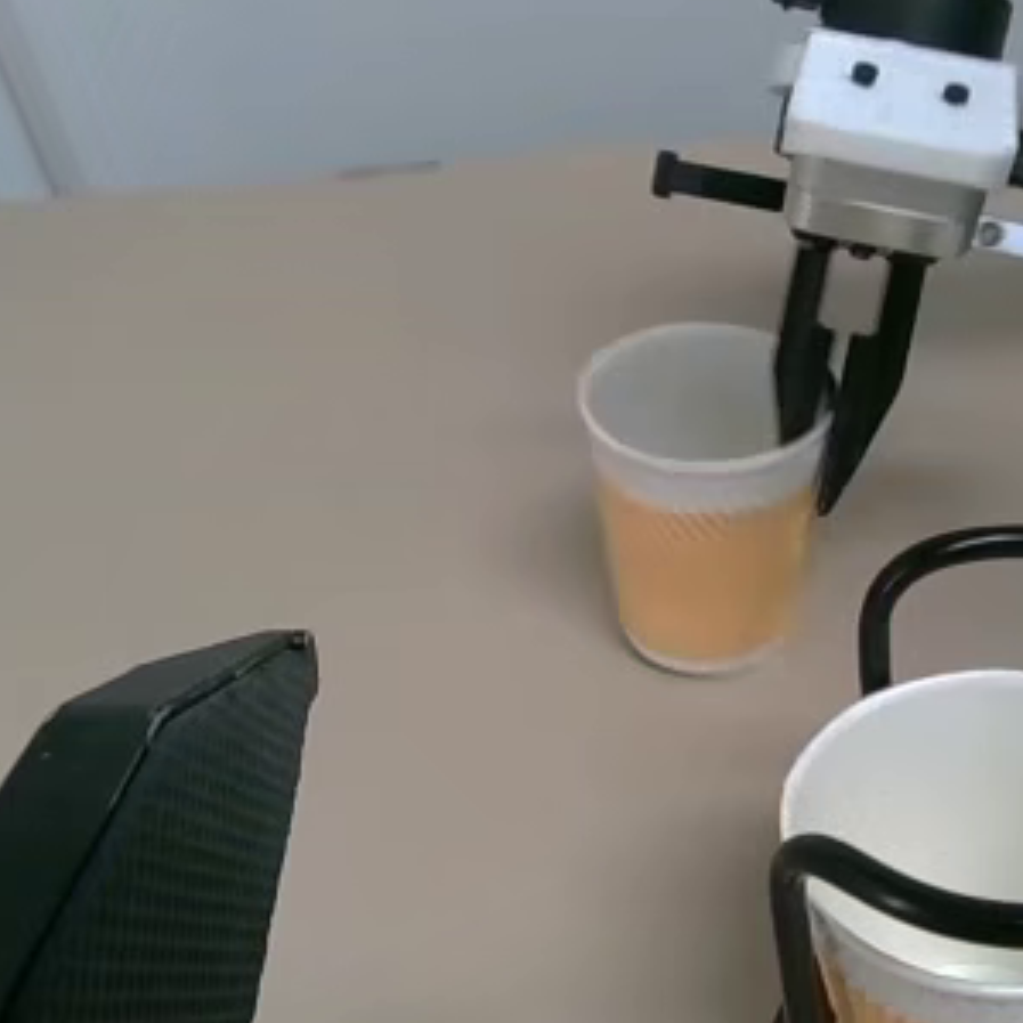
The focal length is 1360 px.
Query: If the camera panned left, would the cup's distance from the centre of the view grow?
Result: Yes
Query: Which way should the cup be pushed to move it toward the middle of the photo, left or right?
Result: Left
